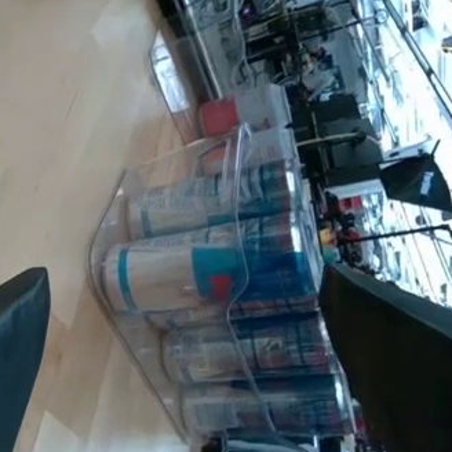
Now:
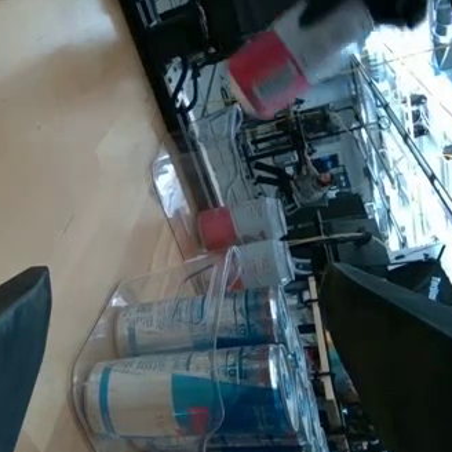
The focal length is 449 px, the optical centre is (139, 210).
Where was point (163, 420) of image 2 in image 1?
[185, 292]
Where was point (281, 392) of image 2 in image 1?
[305, 254]
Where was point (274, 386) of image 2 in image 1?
[298, 250]
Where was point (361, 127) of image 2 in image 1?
[357, 23]
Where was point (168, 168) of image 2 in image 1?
[167, 57]
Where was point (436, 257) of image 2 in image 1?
[430, 151]
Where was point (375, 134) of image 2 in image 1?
[371, 30]
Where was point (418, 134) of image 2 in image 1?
[417, 27]
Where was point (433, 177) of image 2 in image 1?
[430, 71]
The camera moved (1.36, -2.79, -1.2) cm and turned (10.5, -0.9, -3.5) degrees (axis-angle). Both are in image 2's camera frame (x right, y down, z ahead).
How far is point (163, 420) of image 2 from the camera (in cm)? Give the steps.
Same point in image 1: (185, 292)
Lens distortion: small
Corrected for the turn = (185, 292) rotated by (-10.5, 0.9, 3.5) degrees = (187, 384)
Shift in y = 384 - 420 = -36 px
Pixels from centre = 384 - 210 = 174 px
Depth = (focal length * move down - pixels from centre * move ahead) / shift = (449 * (-2.79) - 174 * (-1.2)) / (-36) = (-1252.71 - (-208.8)) / (-36) = -1043.91 / (-36) = 29.0 cm
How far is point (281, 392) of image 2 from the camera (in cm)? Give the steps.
Same point in image 1: (305, 254)
Lens distortion: small
Corrected for the turn = (305, 254) rotated by (-10.5, 0.9, 3.5) degrees = (314, 351)
Shift in y = 351 - 392 = -41 px
Pixels from centre = 351 - 210 = 141 px
Depth = (focal length * move down - pixels from centre * move ahead) / shift = (449 * (-2.79) - 141 * (-1.2)) / (-41) = (-1252.71 - (-169.2)) / (-41) = -1083.51 / (-41) = 26.4 cm
